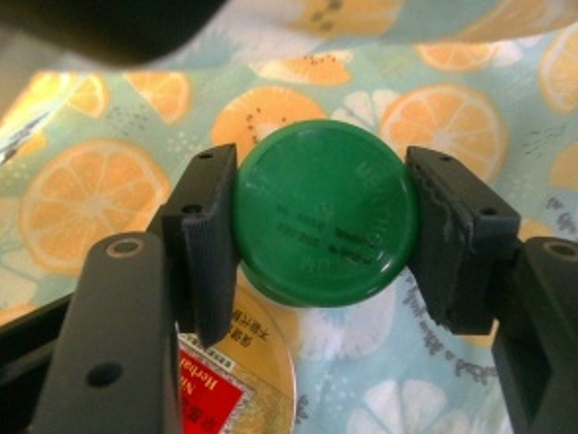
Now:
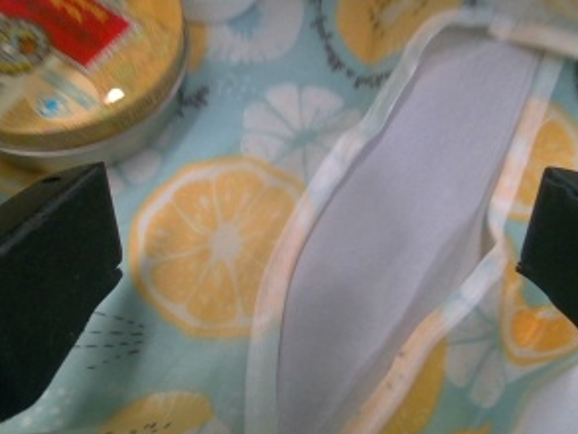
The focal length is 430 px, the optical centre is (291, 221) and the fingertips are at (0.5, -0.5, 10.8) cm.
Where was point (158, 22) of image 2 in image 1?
[270, 384]
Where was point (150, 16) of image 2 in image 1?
[261, 377]
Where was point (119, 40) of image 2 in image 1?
[232, 414]
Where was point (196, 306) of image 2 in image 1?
out of view
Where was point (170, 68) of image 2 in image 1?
out of view
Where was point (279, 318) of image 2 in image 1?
out of view
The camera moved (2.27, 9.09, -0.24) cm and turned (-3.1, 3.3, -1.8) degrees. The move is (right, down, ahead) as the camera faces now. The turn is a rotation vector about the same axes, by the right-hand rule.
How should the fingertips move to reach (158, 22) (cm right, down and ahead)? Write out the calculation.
In image 1: (270, 384)
Lens distortion: small
With the camera's turn undone = (270, 384) rotated by (3.1, -3.3, 1.8) degrees = (241, 357)
Disparity in y = 357 - 22 = 335 px
Pixels from centre = 357 - 221 = 136 px
Depth = (focal length * move down - pixels from centre * move ahead) / disparity = (430 * 9.09 - 136 * (-0.24)) / 335 = (3908.7 - (-32.64)) / 335 = 3941.34 / 335 = 11.8 cm
Right of the camera = (x - centre x) * depth / focal length = (158 - 291) * 11.8 / 430 = -3.6 cm
Down from the camera = (y - centre y) * depth / focal length = (22 - 221) * 11.8 / 430 = -5.5 cm
From the fingertips = (right, down, depth) - fingertips = (-3.6, -5.5, 11.8) - (0.5, -0.5, 10.8) = (-4.1, -5.0, 1.0) cm
Would the fingertips close on that exact spot? no
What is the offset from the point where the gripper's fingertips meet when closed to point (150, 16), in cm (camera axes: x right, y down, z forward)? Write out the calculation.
In image 1: (261, 377)
Lens distortion: small
With the camera's turn undone = (261, 377) rotated by (3.1, -3.3, 1.8) degrees = (232, 351)
Disparity in y = 351 - 16 = 335 px
Pixels from centre = 351 - 221 = 130 px
Depth = (focal length * move down - pixels from centre * move ahead) / disparity = (430 * 9.09 - 130 * (-0.24)) / 335 = (3908.7 - (-31.2)) / 335 = 3939.9 / 335 = 11.8 cm
Right of the camera = (x - centre x) * depth / focal length = (150 - 291) * 11.8 / 430 = -3.9 cm
Down from the camera = (y - centre y) * depth / focal length = (16 - 221) * 11.8 / 430 = -5.6 cm
From the fingertips = (right, down, depth) - fingertips = (-3.9, -5.6, 11.8) - (0.5, -0.5, 10.8) = (-4.4, -5.1, 1.0) cm
Would the fingertips close on that exact spot? no
